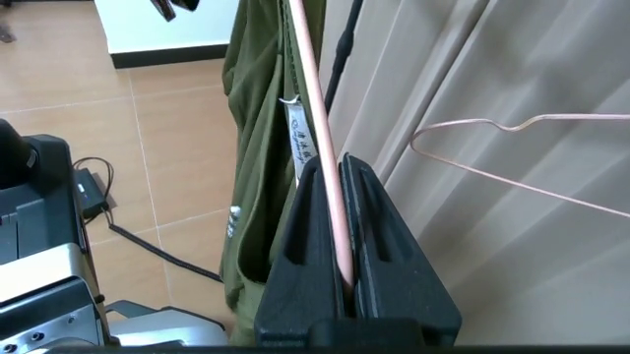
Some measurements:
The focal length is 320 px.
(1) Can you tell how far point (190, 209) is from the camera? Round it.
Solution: 4 ft.
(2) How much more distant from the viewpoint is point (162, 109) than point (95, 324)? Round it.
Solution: 4 ft.
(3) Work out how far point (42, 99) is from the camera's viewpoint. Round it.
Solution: 5 ft.
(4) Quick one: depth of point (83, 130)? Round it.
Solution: 5 ft.
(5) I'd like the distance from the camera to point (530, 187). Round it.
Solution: 2 ft.
